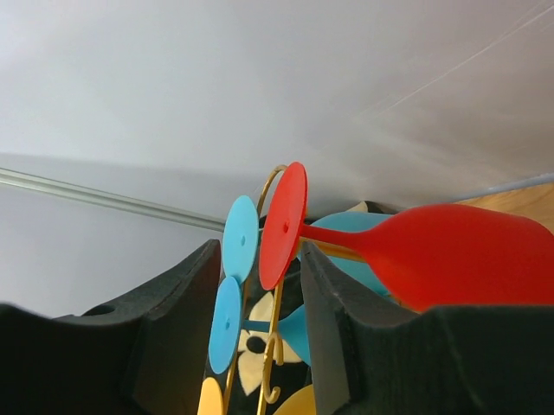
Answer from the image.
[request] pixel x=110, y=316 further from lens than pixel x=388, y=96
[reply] no
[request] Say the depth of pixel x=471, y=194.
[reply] approximately 0.467 m
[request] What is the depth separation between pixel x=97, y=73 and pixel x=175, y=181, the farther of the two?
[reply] approximately 0.308 m
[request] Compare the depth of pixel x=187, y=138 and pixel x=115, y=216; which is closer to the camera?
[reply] pixel x=187, y=138
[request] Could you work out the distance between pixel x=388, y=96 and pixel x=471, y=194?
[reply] approximately 0.263 m
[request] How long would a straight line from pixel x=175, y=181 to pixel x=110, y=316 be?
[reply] approximately 0.595 m
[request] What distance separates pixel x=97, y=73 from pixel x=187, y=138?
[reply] approximately 0.134 m
